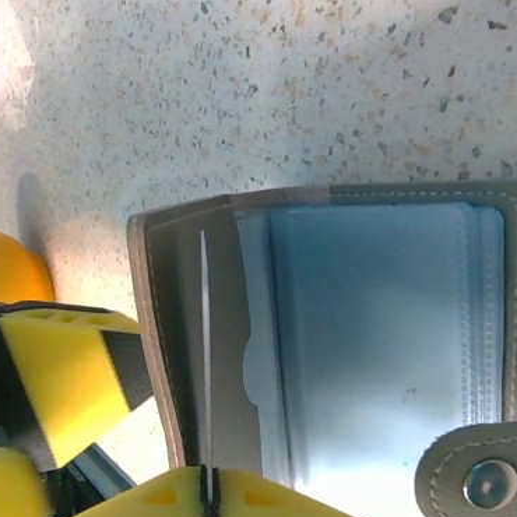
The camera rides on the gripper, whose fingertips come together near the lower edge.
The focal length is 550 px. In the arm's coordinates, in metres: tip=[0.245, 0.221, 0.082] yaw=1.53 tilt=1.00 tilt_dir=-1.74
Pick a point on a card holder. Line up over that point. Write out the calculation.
Card holder: pixel (491, 401)
Spot straight below the gripper: (461, 384)
Gap right in the image ≈ 0.006 m
Gap up in the image ≈ -0.003 m
Image right, in the arm's axes = (cos(yaw), sin(yaw)) = (cos(1.53), sin(1.53)) = (0.041, 0.999)
Image up, in the arm's axes = (-sin(yaw), cos(yaw)) = (-0.999, 0.041)
Move = gap right × image right + gap up × image up = 0.006 × (0.041, 0.999) + (-0.003) × (-0.999, 0.041) = (0.003, 0.006) m
Target = tip + move = (0.245, 0.221) + (0.003, 0.006) = (0.248, 0.227) m
Distance to move = √(0.003² + 0.006²) = 0.007 m
Lined up already (within 0.02 m)? 0.007 < 0.02, so yes
